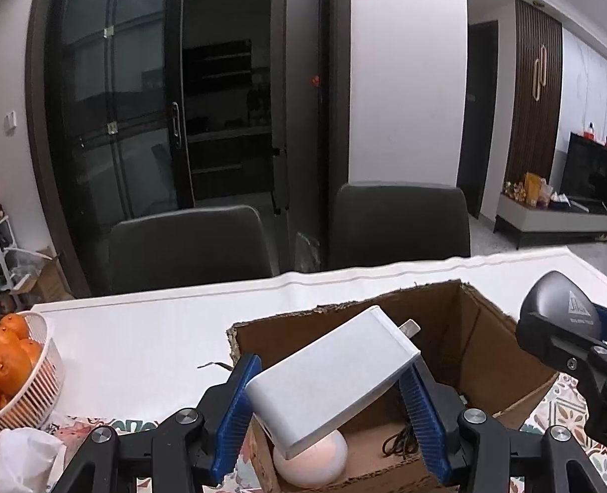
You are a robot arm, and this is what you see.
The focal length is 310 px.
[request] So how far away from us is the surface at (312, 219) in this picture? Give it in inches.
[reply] It's about 66.4 inches away.
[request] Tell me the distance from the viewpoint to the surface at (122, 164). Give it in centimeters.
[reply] About 128.1 centimeters from the camera.
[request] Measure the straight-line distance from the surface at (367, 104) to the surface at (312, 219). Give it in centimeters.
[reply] Just about 69.8 centimeters.
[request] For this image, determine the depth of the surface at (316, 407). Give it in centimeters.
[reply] The camera is 7.4 centimeters from the surface at (316, 407).
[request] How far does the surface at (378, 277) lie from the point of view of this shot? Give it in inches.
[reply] I'd say 22.3 inches.
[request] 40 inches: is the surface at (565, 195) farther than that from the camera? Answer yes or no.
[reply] yes
